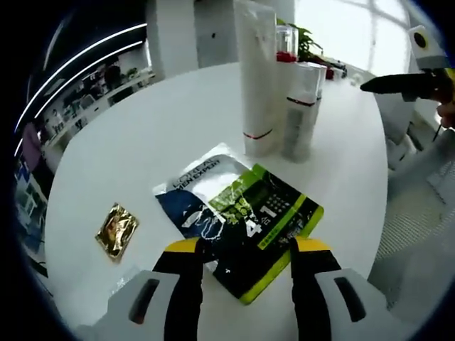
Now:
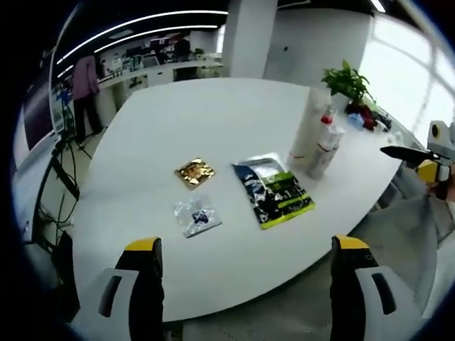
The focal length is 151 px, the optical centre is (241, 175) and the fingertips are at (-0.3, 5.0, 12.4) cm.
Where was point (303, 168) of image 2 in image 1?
[277, 150]
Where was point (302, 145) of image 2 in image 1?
[261, 110]
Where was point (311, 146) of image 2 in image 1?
[278, 105]
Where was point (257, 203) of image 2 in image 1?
[216, 258]
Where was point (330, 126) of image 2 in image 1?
[297, 63]
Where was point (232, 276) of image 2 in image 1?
out of view
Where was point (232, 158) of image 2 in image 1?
[157, 183]
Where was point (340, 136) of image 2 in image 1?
[320, 72]
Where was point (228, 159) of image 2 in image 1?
[153, 188]
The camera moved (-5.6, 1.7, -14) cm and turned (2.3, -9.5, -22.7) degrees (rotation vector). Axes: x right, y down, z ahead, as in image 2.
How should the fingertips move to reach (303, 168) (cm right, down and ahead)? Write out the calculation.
Same point in image 1: (277, 150)
Lens distortion: small
With the camera's turn undone = (277, 150) rotated by (-2.3, 9.5, 22.7) degrees = (310, 176)
Shift in y = 176 - 168 = 8 px, too small to triangulate
Depth by eye ≈ 32.4 cm
Right of the camera ≈ 14.2 cm
Down from the camera ≈ -1.5 cm
From the fingertips = (right, down, depth) - fingertips = (14.2, -1.5, 32.4) - (-0.3, 5.0, 12.4) = (14.5, -6.5, 20.0) cm
If I closed now, would that point be between the fingertips? no
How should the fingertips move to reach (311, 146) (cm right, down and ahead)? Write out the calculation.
Same point in image 1: (278, 105)
Lens distortion: too large to triangulate
Depth by eye ≈ 28.1 cm
Right of the camera ≈ 14.3 cm
Down from the camera ≈ -5.8 cm
From the fingertips = (right, down, depth) - fingertips = (14.3, -5.8, 28.1) - (-0.3, 5.0, 12.4) = (14.6, -10.8, 15.7) cm
If I closed now, would that point be between the fingertips? no
